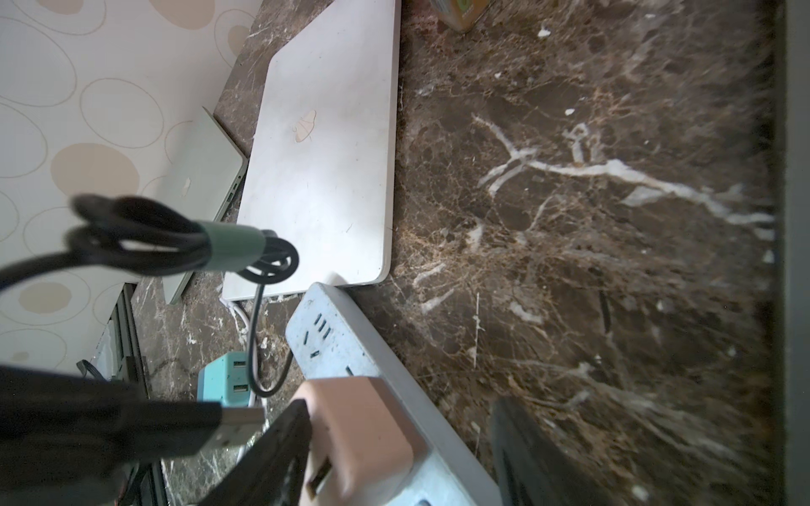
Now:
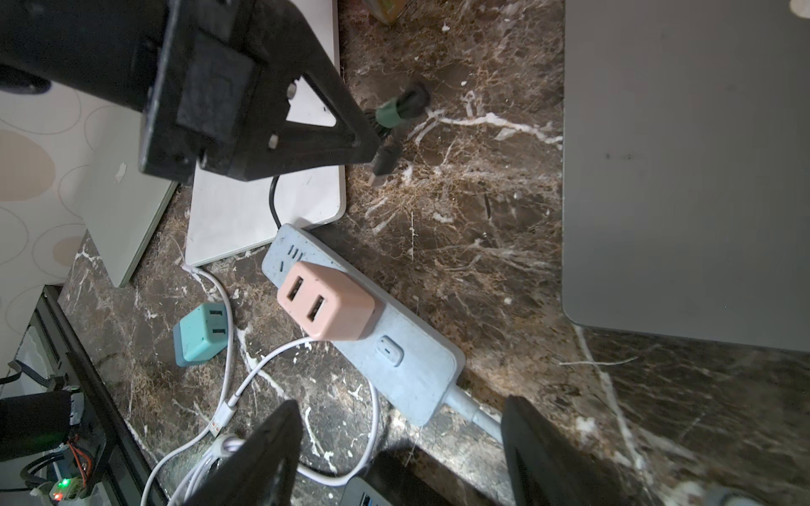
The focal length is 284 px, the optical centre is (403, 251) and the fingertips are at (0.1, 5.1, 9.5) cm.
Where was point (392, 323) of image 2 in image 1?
[438, 485]
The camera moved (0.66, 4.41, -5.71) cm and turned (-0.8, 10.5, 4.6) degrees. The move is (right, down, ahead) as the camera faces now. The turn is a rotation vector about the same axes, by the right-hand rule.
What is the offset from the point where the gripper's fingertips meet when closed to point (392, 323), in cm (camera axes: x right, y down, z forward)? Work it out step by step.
In image 1: (438, 485)
Lens distortion: small
Without the rotation = (438, 485) rotated by (0.8, -10.5, -4.6) degrees = (404, 474)
Disparity in y = 474 - 323 = 151 px
Pixels from centre = 474 - 251 = 223 px
Depth = (focal length · move down - pixels from centre · move ahead) / disparity = (284 · 4.41 - 223 · (-5.71)) / 151 = (1252.44 - (-1273.33)) / 151 = 2525.77 / 151 = 16.7 cm
Right of the camera ≈ -0.6 cm
Down from the camera ≈ 4.0 cm
From the fingertips = (right, down, depth) - fingertips = (-0.6, 4.0, 16.7) - (0.1, 5.1, 9.5) = (-0.7, -1.1, 7.2) cm
Between the fingers? no
